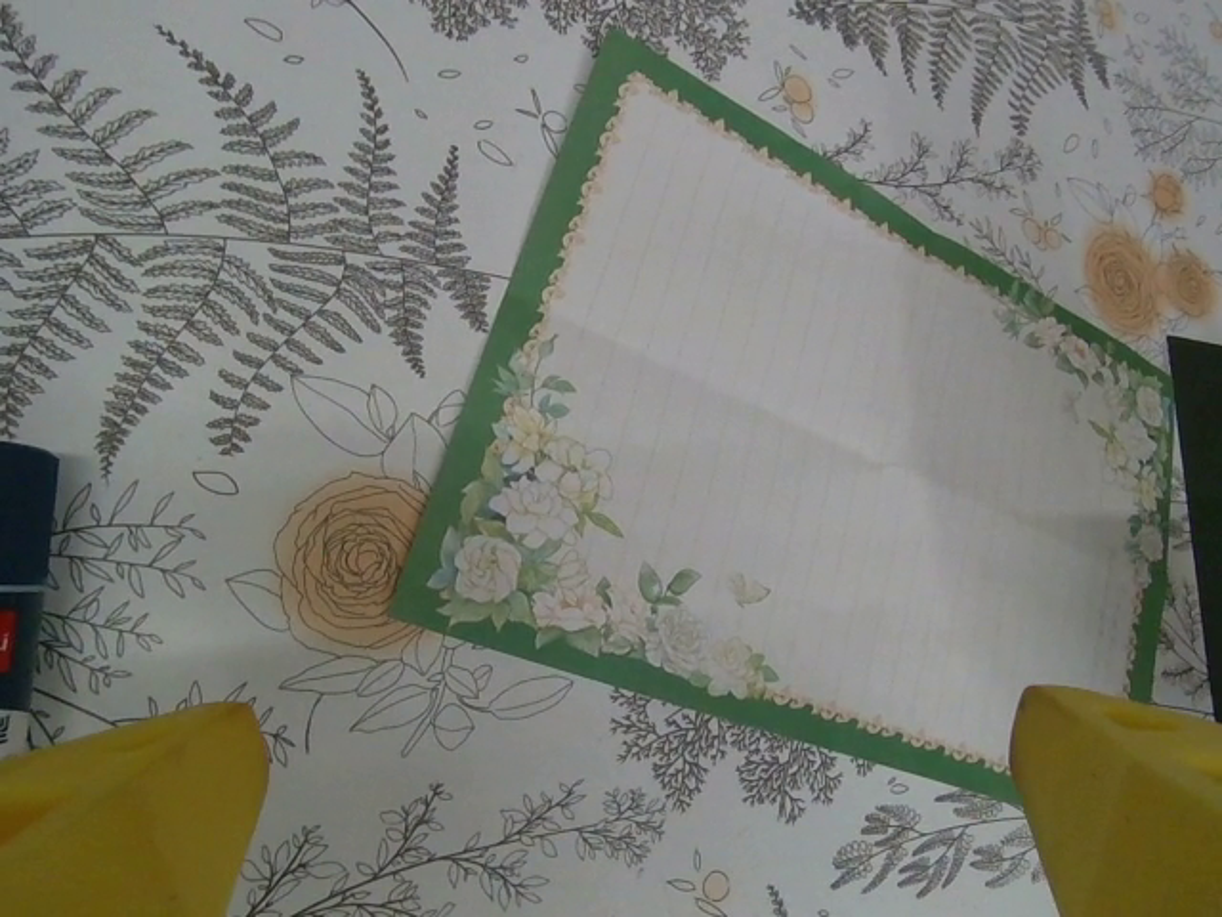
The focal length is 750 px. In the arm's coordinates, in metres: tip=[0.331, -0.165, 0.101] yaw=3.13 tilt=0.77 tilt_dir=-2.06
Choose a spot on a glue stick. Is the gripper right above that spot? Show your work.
Glue stick: pixel (27, 469)
Where the gripper would land: (481, 684)
Gap right in the image ~ -0.087 m
Gap up in the image ~ 0.042 m
Image right, in the arm's axes = (cos(yaw), sin(yaw)) = (cos(3.13), sin(3.13)) = (-1.000, 0.012)
Image up, in the arm's axes = (-sin(yaw), cos(yaw)) = (-0.012, -1.000)
Move = gap right * image right + gap up * image up = -0.087 * (-1.000, 0.012) + 0.042 * (-0.012, -1.000) = (0.086, -0.043) m
Target = tip + move = (0.331, -0.165) + (0.086, -0.043) = (0.417, -0.208) m
Length of the move = sqrt(0.086**2 + (-0.043)**2) = 0.096 m
Lined up (within 0.02 m)? 0.096 >= 0.02, so no
